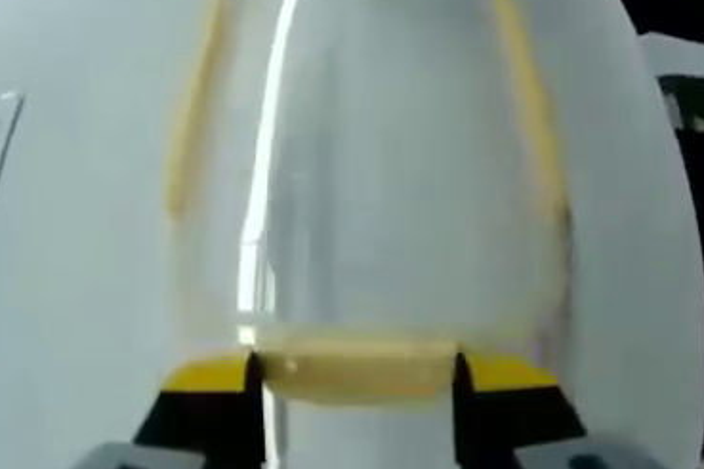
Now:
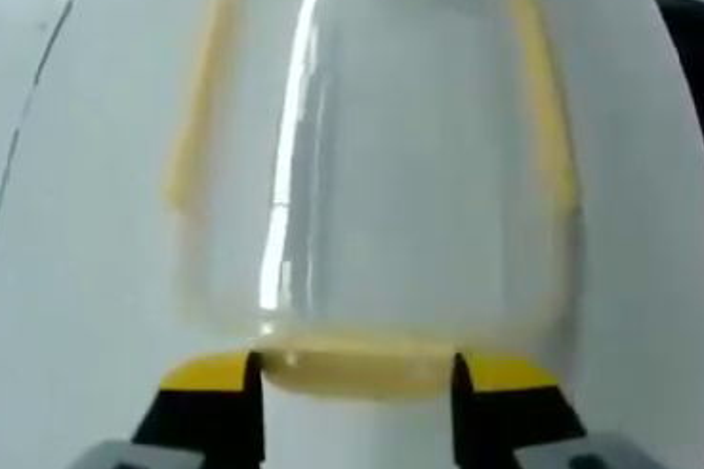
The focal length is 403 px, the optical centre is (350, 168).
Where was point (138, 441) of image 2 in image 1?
on the gripper
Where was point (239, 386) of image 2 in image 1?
on the gripper
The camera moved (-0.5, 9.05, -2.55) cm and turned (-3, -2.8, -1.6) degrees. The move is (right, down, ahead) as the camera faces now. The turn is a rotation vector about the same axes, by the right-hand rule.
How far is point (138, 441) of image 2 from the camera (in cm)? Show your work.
In image 1: it moves with the camera, so can't triangulate
Depth by eye ≈ 5.8 cm
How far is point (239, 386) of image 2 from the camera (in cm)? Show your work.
In image 1: it moves with the camera, so can't triangulate
Depth by eye ≈ 8.8 cm
